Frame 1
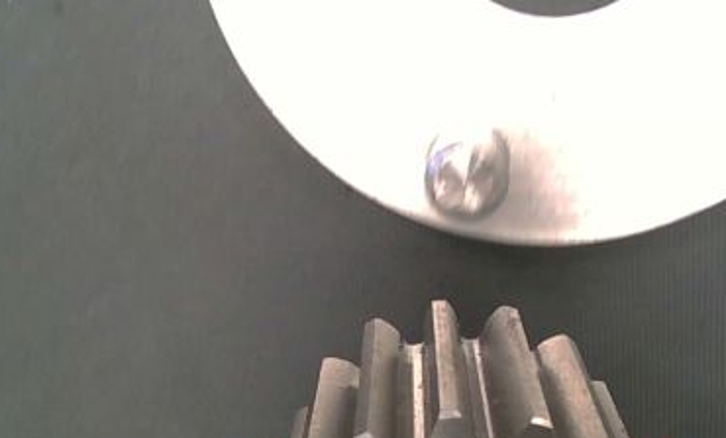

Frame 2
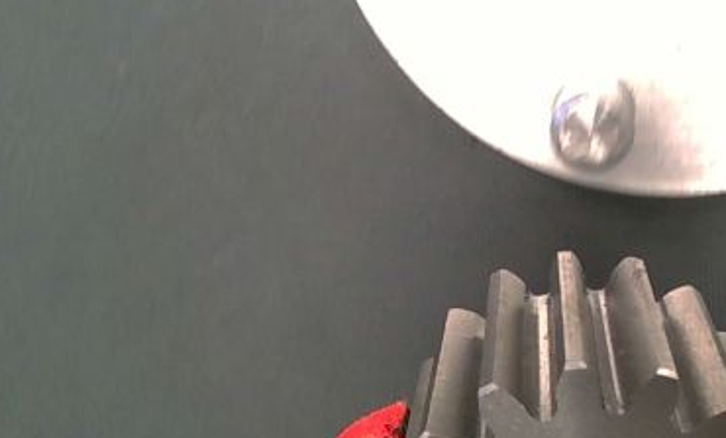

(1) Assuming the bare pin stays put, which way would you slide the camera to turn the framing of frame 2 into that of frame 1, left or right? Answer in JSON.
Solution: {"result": "right"}
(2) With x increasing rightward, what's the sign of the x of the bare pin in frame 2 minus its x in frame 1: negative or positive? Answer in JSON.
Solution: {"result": "positive"}
